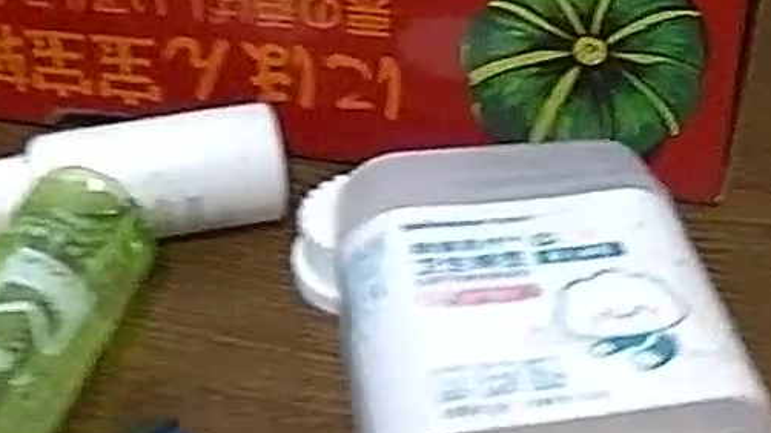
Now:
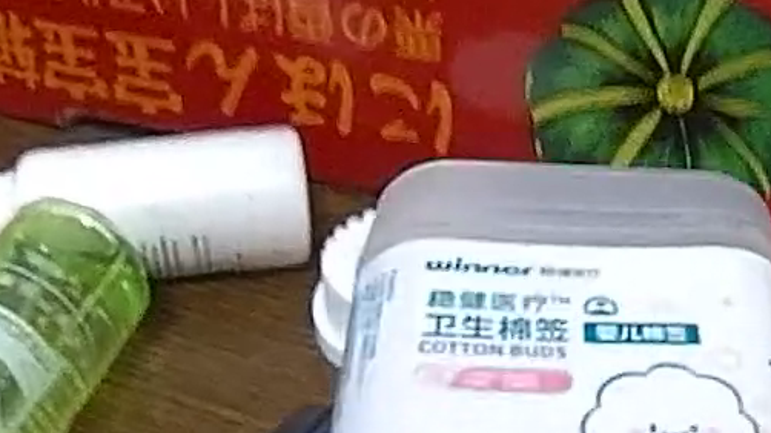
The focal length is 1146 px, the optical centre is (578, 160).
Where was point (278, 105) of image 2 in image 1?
[248, 87]
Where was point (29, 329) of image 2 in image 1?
[63, 268]
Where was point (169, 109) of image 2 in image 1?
[149, 99]
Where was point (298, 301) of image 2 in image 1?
[279, 250]
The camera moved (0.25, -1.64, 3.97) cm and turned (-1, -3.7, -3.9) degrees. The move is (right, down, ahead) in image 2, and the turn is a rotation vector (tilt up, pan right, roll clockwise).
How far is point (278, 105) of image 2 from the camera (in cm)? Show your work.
In image 1: (248, 87)
Lens distortion: too large to triangulate
Depth ≈ 25.2 cm
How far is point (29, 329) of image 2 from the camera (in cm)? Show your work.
In image 1: (63, 268)
Lens distortion: too large to triangulate
Depth ≈ 16.8 cm
